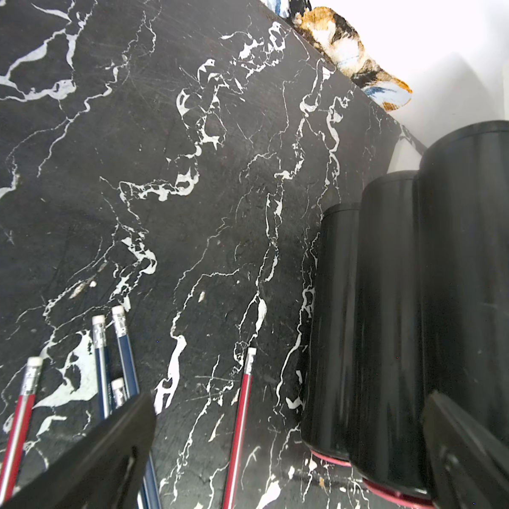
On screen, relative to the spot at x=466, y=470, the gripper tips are higher.
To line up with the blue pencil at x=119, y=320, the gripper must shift left.
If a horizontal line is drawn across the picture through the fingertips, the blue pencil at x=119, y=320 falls above it.
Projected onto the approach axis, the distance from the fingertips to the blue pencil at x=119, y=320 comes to 9.0 centimetres.
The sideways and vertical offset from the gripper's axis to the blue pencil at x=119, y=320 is 11.6 centimetres to the left and 4.0 centimetres down.
